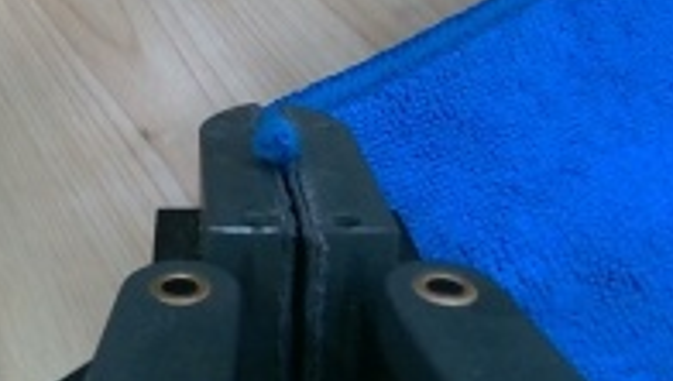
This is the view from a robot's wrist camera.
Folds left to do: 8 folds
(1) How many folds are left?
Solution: 8 folds
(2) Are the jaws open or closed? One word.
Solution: Closed
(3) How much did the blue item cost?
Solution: Can't tell from the photo
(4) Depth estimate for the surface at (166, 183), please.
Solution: Approximately 17.6 centimetres.
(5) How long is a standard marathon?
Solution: About 42.2 km
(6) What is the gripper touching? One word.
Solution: Cloth
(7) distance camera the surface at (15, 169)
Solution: 17.3 centimetres, roughly.
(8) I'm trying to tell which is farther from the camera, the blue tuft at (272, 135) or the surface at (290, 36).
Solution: The surface at (290, 36).
